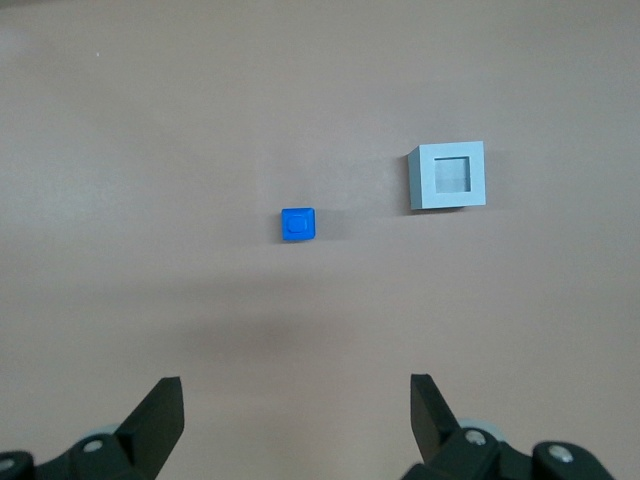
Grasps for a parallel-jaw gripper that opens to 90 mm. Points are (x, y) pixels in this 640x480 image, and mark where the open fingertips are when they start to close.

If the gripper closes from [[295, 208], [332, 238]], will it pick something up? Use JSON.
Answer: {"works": false, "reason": "finger_hits_object"}

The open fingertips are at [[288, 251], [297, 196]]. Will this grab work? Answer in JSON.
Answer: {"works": true}

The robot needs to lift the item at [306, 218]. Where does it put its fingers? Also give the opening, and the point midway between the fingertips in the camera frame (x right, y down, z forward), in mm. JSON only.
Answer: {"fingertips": [[277, 224], [321, 224]], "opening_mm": 68, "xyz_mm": [-38, -25, 590]}

